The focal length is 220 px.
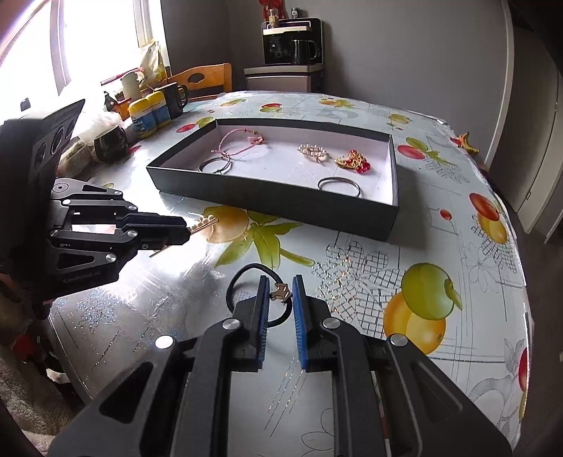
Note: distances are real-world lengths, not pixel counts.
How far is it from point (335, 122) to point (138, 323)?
17.81 inches

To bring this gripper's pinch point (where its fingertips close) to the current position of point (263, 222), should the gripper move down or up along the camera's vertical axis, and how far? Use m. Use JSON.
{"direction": "up", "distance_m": 0.044}

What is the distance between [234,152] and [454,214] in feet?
1.051

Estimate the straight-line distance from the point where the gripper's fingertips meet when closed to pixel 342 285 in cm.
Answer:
5.4

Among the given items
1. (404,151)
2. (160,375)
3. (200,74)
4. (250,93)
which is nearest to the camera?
(160,375)

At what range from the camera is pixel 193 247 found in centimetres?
19.2

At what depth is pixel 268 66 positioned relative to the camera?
951 mm

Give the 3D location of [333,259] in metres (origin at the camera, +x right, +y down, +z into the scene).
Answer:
(0.044, 0.023, 0.173)

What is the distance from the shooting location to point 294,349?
0.410 ft

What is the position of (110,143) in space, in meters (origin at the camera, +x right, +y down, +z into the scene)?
(-0.390, -0.201, 0.358)

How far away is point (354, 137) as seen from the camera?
0.901 feet

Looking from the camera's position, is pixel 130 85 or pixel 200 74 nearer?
pixel 130 85

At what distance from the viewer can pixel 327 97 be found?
1.816ft

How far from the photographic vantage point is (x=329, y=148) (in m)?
0.298

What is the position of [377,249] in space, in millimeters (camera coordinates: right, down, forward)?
(86, 17, 175)

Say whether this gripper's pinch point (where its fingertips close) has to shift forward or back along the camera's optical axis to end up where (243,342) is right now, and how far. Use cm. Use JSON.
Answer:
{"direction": "back", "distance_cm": 5.9}

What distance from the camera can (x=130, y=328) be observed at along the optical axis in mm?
135

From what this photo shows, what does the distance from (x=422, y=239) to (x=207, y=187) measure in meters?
0.224

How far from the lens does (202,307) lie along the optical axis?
0.150 metres

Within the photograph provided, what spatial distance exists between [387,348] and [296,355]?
0.077 meters

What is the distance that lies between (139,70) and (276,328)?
4.204 ft

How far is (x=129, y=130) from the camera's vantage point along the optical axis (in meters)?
0.441

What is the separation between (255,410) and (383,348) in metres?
0.090

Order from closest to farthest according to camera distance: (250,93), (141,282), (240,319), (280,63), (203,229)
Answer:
(240,319), (141,282), (203,229), (250,93), (280,63)

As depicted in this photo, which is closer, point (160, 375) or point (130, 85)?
point (160, 375)

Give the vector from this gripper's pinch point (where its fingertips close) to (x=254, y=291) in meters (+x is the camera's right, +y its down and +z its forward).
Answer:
(-0.019, 0.010, 0.029)
